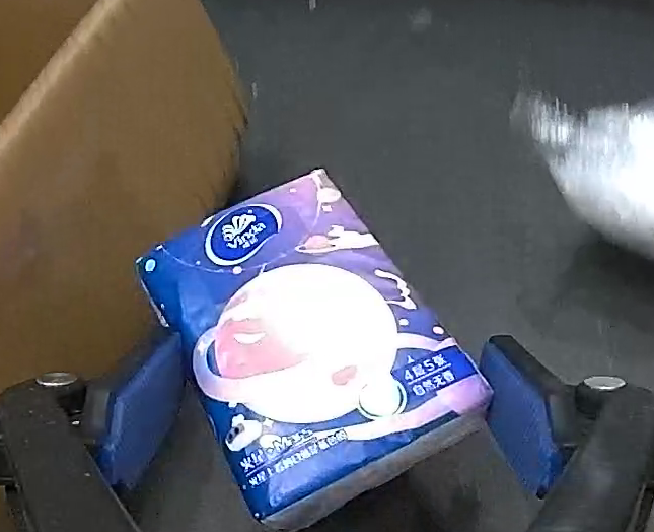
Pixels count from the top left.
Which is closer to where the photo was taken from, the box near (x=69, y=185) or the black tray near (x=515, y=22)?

box

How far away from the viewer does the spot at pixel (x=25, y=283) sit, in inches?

7

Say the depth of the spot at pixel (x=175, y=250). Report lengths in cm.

15

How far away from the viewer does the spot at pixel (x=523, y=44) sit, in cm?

29

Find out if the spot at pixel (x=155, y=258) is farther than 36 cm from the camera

Nope.

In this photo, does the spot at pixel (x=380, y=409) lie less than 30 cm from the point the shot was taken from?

Yep.

